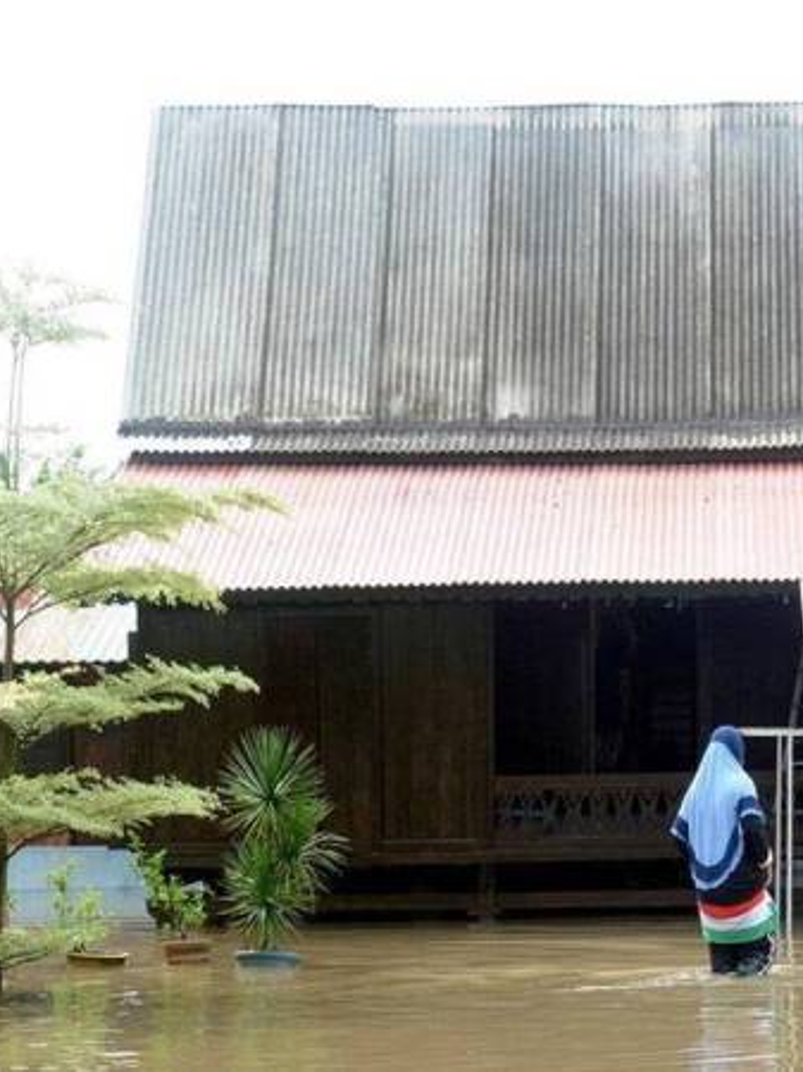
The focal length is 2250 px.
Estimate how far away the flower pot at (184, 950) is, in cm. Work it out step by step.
Opposite edges: (163, 953), (211, 950)
Real span ≈ 31.6 cm
Span in the image = √((211 − 163)² + (953 − 950)²) = 48 px
Depth = focal length × real span ÷ span in the image = 2250 × 31.6 ÷ 48 = 1481.2 cm
